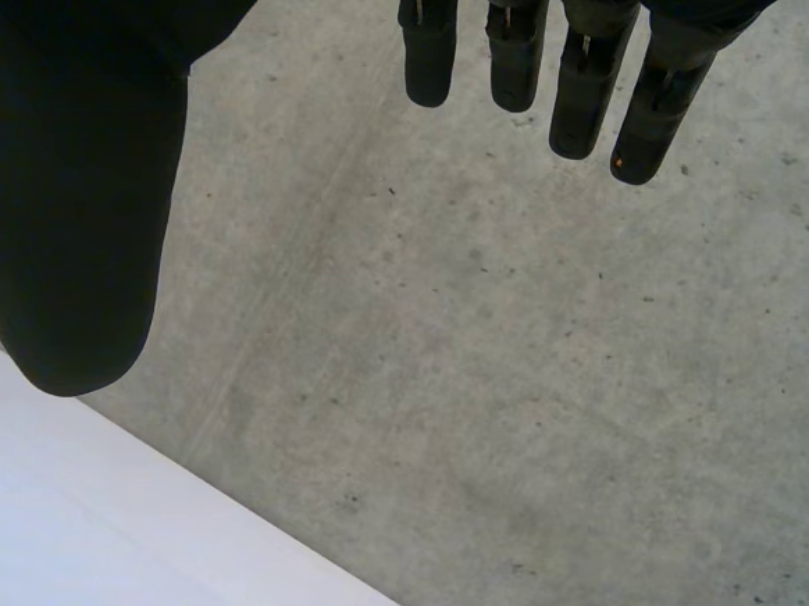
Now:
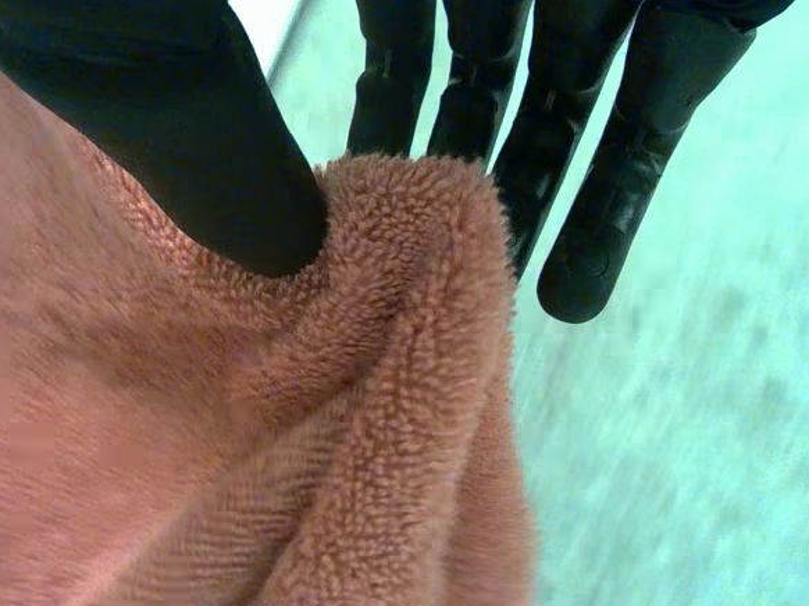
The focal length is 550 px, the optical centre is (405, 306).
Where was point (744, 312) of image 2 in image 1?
[467, 196]
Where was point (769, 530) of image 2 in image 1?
[456, 350]
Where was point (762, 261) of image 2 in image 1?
[485, 160]
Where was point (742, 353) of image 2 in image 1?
[461, 227]
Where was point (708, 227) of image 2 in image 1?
[454, 127]
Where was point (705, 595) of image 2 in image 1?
[410, 394]
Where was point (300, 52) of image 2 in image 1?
out of view
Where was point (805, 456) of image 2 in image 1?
[486, 301]
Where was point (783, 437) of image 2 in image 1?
[476, 288]
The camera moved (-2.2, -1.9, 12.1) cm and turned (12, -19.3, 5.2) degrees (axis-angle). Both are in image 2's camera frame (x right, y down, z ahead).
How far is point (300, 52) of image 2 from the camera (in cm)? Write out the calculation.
Match in image 1: out of view, so can't triangulate
Estimated depth ≈ 86.7 cm
